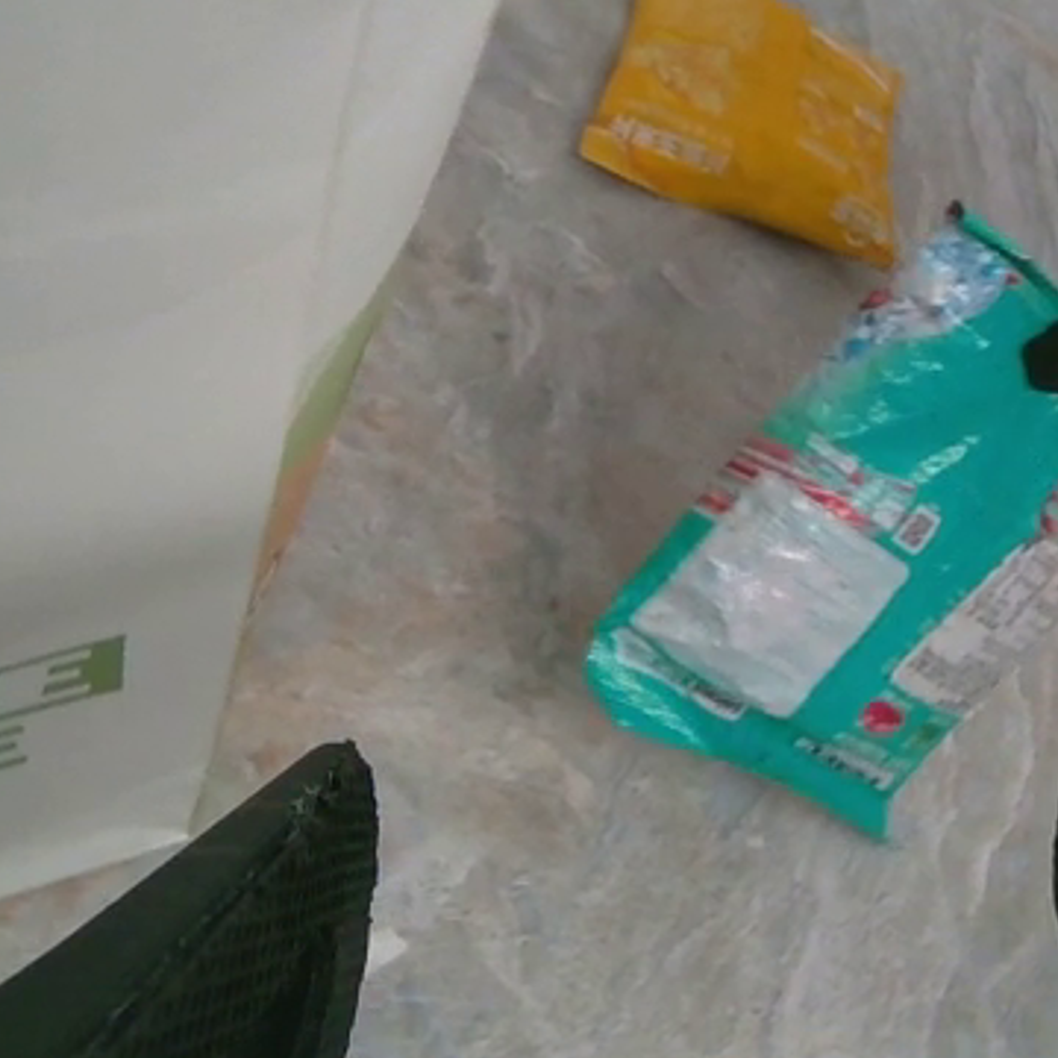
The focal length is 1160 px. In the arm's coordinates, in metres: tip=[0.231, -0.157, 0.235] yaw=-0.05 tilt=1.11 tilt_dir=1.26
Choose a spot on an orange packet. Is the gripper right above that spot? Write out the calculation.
Orange packet: pixel (750, 133)
Going straight down, the gripper lands at: (259, 1014)
Offset right in the picture ≈ 0.119 m
Offset up in the picture ≈ 0.309 m
Picture right, in the arm's axes = (cos(yaw), sin(yaw)) = (cos(-0.05), sin(-0.05)) = (0.999, -0.050)
Picture up, in the arm's axes = (-sin(yaw), cos(yaw)) = (0.050, 0.999)
Move = offset right × picture right + offset up × picture up = 0.119 × (0.999, -0.050) + 0.309 × (0.050, 0.999) = (0.134, 0.303) m
Goal = tip + move = (0.231, -0.157) + (0.134, 0.303) = (0.365, 0.146) m
Length of the move = √(0.134² + 0.303²) = 0.331 m
Lined up (within 0.02 m)? 0.331 ≥ 0.02, so no
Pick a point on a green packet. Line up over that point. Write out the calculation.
Green packet: pixel (897, 545)
Going straight down, the gripper lands at: (259, 1014)
Offset right in the picture ≈ 0.127 m
Offset up in the picture ≈ 0.108 m
Picture right, in the arm's axes = (cos(yaw), sin(yaw)) = (cos(-0.05), sin(-0.05)) = (0.999, -0.050)
Picture up, in the arm's axes = (-sin(yaw), cos(yaw)) = (0.050, 0.999)
Move = offset right × picture right + offset up × picture up = 0.127 × (0.999, -0.050) + 0.108 × (0.050, 0.999) = (0.132, 0.102) m
Goal = tip + move = (0.231, -0.157) + (0.132, 0.102) = (0.363, -0.055) m
Length of the move = √(0.132² + 0.102²) = 0.167 m
Lined up already (within 0.02 m)? 0.167 ≥ 0.02, so no
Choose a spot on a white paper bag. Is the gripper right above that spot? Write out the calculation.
White paper bag: pixel (89, 251)
Going straight down, the gripper lands at: (259, 1014)
Offset right in the picture ≈ -0.057 m
Offset up in the picture ≈ 0.035 m
Picture right, in the arm's axes = (cos(yaw), sin(yaw)) = (cos(-0.05), sin(-0.05)) = (0.999, -0.050)
Picture up, in the arm's axes = (-sin(yaw), cos(yaw)) = (0.050, 0.999)
Move = offset right × picture right + offset up × picture up = -0.057 × (0.999, -0.050) + 0.035 × (0.050, 0.999) = (-0.055, 0.038) m
Goal = tip + move = (0.231, -0.157) + (-0.055, 0.038) = (0.176, -0.119) m
Length of the move = √((-0.055)² + 0.038²) = 0.067 m
Lined up (within 0.02 m)? 0.067 ≥ 0.02, so no
